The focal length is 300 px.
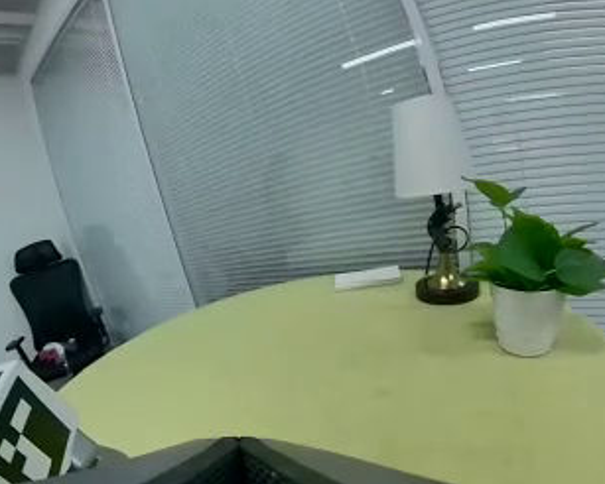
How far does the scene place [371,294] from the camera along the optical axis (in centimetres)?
68.4

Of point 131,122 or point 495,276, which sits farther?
point 131,122

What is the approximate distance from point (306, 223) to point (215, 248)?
41.0 centimetres

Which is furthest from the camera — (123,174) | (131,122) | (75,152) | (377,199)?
(75,152)

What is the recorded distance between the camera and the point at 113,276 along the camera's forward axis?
5.091ft

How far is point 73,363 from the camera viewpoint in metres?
1.284

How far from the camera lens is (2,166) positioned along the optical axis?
4.620ft

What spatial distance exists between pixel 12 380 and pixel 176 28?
1.271 metres

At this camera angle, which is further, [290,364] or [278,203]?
[278,203]

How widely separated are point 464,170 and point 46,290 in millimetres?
2250

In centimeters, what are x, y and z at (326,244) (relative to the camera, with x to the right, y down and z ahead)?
(7.5, 0.8, 94.3)

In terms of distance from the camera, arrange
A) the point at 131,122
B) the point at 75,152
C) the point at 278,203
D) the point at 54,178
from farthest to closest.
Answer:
1. the point at 54,178
2. the point at 75,152
3. the point at 131,122
4. the point at 278,203

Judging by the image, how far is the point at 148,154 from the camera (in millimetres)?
1167

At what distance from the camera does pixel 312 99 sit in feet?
2.773

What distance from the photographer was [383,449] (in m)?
0.255

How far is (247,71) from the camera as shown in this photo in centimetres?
89.8

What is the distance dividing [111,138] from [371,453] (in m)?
1.586

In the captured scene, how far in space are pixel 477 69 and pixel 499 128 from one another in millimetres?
149

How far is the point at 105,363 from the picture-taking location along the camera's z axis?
0.557m

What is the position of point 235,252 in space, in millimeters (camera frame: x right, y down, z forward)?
(-251, 38, 1103)

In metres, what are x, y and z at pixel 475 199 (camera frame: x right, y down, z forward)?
(0.443, -0.115, 0.740)

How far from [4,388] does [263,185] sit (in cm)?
93.3

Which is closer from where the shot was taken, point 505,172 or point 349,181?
point 505,172
